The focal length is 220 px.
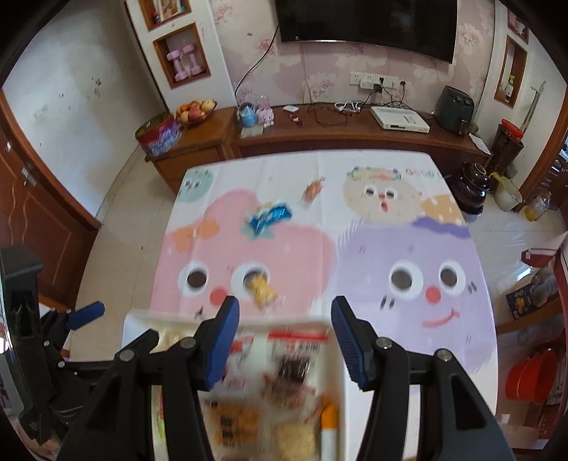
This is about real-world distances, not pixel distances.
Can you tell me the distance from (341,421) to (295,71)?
1500 mm

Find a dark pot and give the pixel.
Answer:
(474, 186)

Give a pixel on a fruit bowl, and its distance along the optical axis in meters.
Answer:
(195, 110), 0.951 meters

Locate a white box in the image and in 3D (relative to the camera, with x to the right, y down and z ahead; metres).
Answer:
(399, 119), at (0.671, -0.731, 0.985)

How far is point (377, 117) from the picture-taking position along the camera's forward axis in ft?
3.32

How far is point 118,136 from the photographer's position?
1586 mm

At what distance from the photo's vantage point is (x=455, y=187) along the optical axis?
1.01 metres

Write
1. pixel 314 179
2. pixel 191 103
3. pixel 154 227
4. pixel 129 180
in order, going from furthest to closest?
pixel 129 180, pixel 154 227, pixel 191 103, pixel 314 179

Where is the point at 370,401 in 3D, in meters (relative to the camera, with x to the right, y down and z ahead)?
(0.123, 0.226, 0.234)

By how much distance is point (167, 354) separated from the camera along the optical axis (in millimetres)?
66

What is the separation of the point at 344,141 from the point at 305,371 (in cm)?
110.2

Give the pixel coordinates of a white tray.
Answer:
[170,316]

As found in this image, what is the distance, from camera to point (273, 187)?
44.8cm

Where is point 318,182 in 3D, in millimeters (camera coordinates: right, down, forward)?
(68, -125, 426)

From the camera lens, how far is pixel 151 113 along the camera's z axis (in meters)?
2.02

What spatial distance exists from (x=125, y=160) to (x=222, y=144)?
1.70 meters

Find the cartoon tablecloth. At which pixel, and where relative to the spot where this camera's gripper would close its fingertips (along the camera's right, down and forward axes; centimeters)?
(373, 241), offset (15.3, -4.1, 22.9)

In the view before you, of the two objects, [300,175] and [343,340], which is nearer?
[343,340]

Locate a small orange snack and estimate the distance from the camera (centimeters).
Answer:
(312, 190), 41.6 centimeters

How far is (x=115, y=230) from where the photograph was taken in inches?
55.38

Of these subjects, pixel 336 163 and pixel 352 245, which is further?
pixel 336 163

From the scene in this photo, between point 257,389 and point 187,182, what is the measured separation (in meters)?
0.49

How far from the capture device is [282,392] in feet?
0.75
